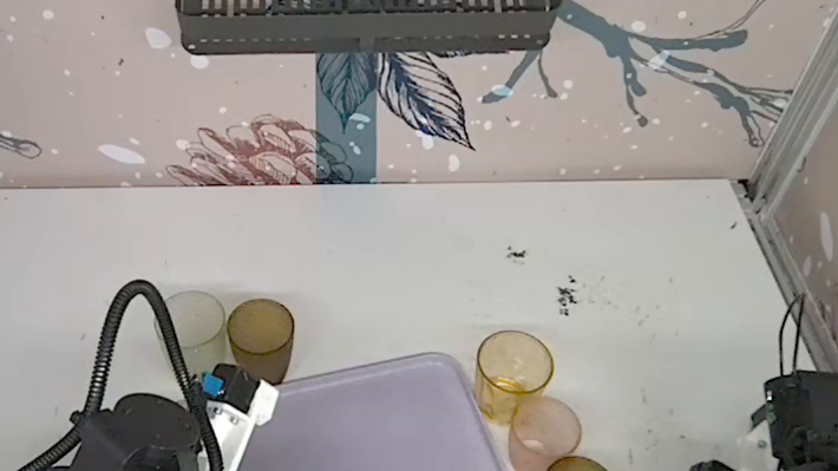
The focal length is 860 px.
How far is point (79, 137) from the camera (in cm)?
120.6
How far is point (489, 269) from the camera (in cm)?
113.5
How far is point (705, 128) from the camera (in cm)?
119.0
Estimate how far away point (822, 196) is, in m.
1.21
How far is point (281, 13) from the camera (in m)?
1.06
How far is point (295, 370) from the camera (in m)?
1.03
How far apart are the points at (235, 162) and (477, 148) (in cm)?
34.7
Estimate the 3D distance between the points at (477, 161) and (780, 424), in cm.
64.9
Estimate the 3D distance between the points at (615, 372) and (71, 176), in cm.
79.7
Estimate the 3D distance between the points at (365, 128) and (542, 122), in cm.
24.5
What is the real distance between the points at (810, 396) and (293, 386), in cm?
54.8
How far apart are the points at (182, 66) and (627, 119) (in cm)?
61.2
